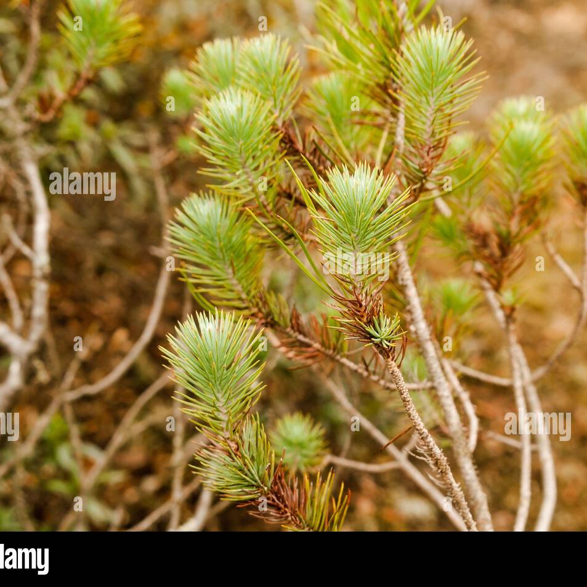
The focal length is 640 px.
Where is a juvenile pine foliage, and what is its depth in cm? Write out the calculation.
Pixel: (241, 431)
Opposite edges: (184, 322), (305, 528)
Apparent size = sqrt((305 - 184)^2 + (528 - 322)^2) = 239 px
Actual size ≈ 12.0 cm
Depth = focal length * actual size / apparent size = 640 * 12.0 / 239 = 32.1 cm
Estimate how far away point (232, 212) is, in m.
0.363
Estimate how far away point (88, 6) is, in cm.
44.4
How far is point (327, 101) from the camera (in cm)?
40.3
